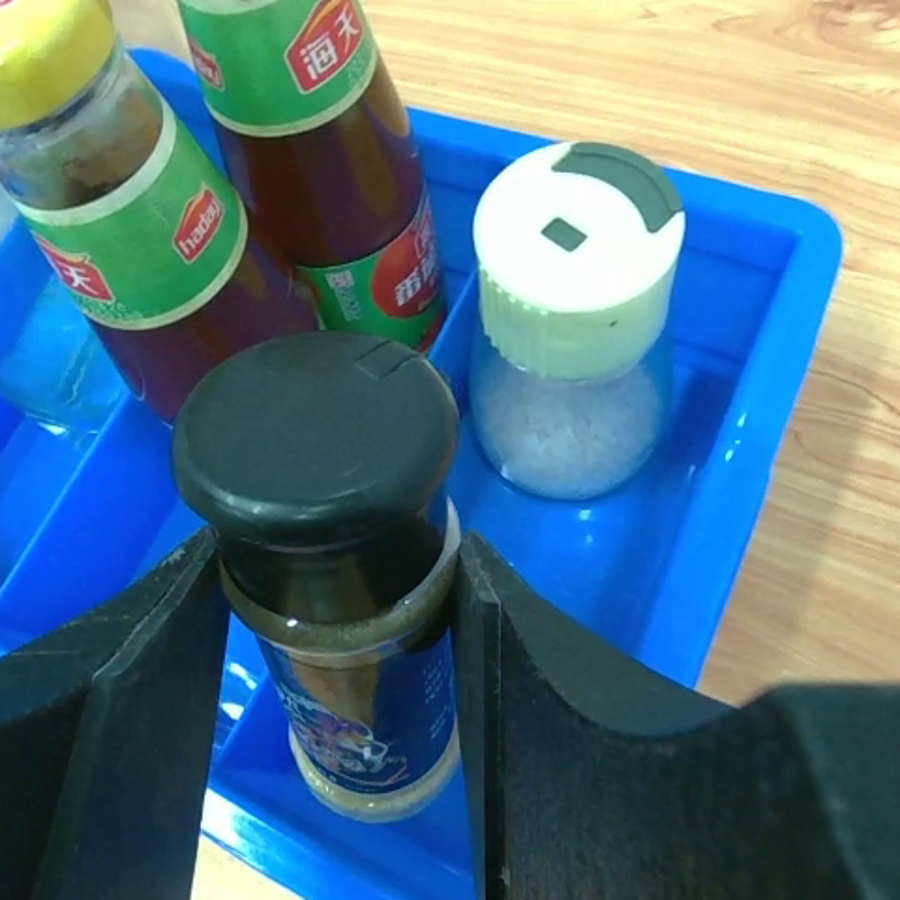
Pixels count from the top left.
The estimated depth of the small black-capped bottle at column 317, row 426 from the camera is 4.3 inches.
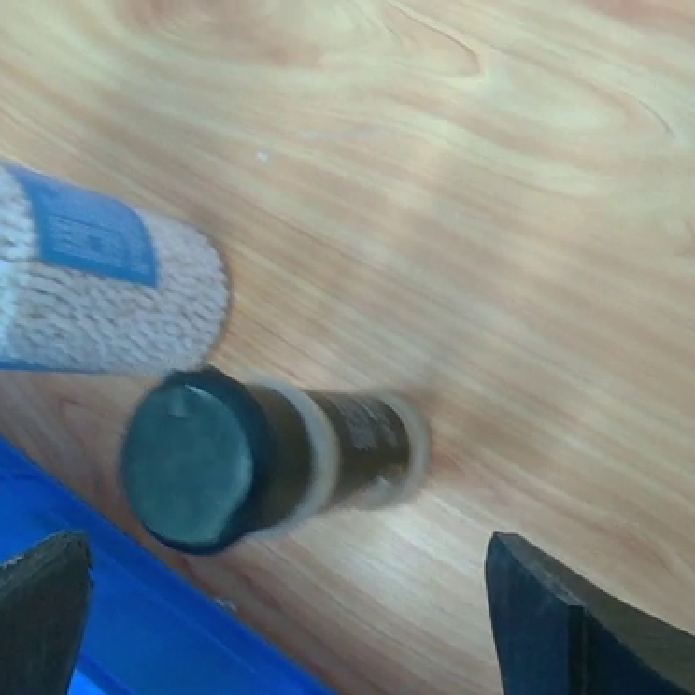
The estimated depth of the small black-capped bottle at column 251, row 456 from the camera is 6.7 inches.
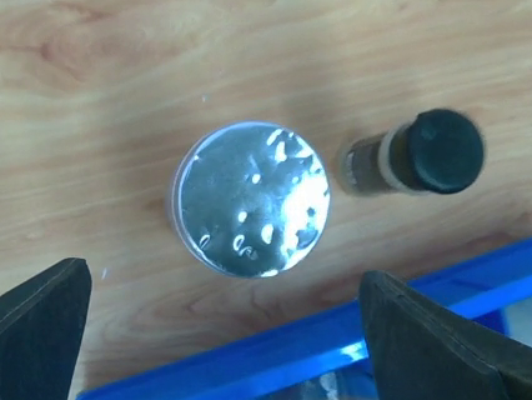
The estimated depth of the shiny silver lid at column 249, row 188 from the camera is 7.6 inches.
